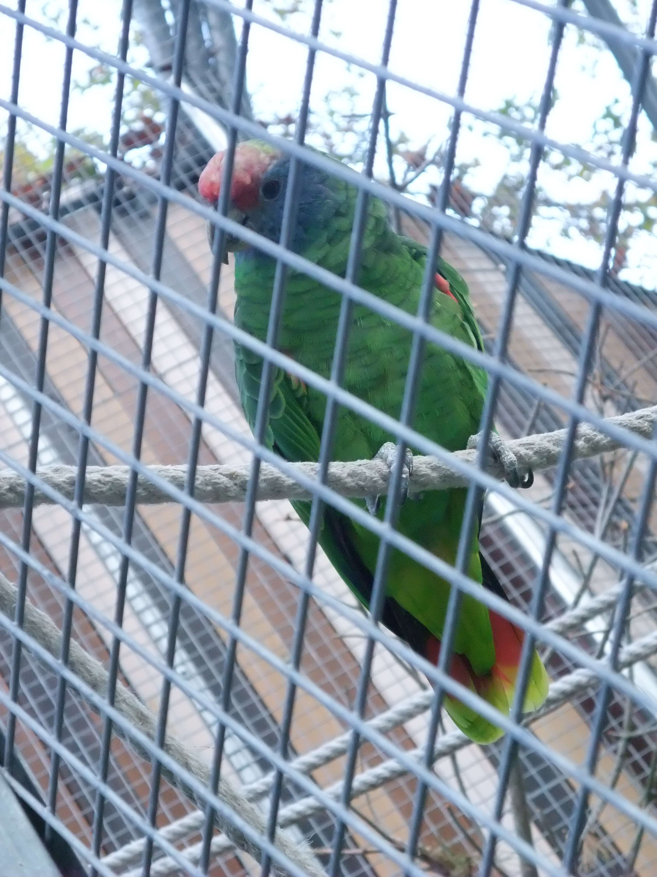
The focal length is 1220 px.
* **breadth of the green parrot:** 11.0 centimeters
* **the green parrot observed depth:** 57.6 centimeters
